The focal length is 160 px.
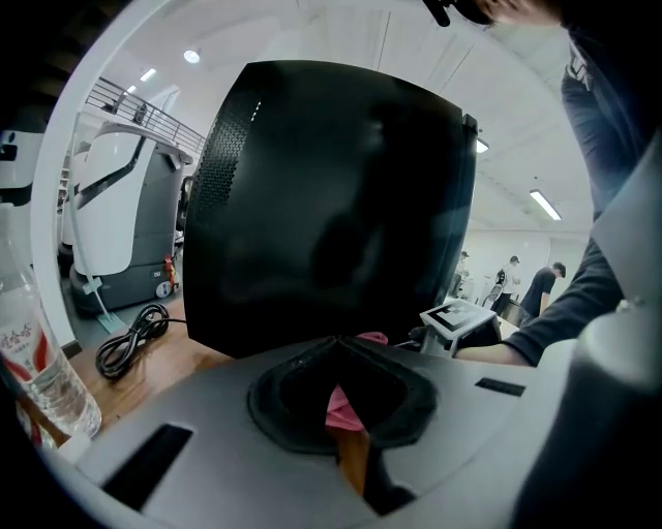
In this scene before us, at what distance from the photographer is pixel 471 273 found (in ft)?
14.026
